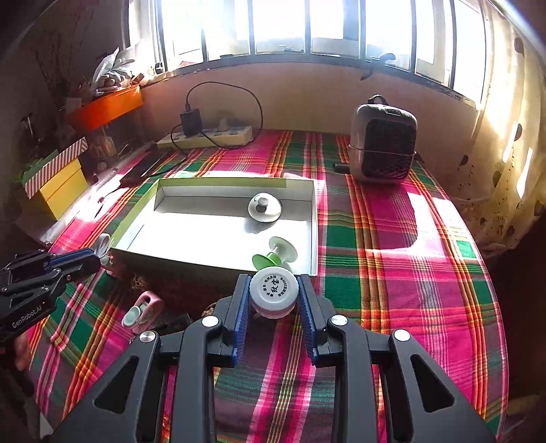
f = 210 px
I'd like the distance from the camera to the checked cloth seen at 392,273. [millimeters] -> Roughly 199 mm
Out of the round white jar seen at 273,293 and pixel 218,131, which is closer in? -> The round white jar seen at 273,293
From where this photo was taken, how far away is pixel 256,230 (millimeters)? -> Roughly 253 mm
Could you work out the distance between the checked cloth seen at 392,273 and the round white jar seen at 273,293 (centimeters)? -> Roughly 16 cm
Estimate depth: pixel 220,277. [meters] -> Roughly 0.19 m
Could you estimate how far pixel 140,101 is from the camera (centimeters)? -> Roughly 47 cm
